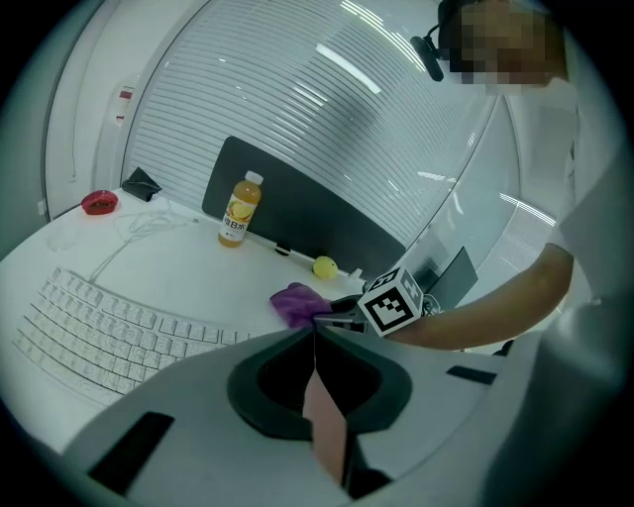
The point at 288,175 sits 38.5 cm from the camera.
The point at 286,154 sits 38.2 cm from the camera.
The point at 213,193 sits 36.5 cm from the camera.
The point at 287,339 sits 8.4 cm from the camera.
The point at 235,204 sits 30.8 cm from the camera.
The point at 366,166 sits 44.3 cm from the camera.
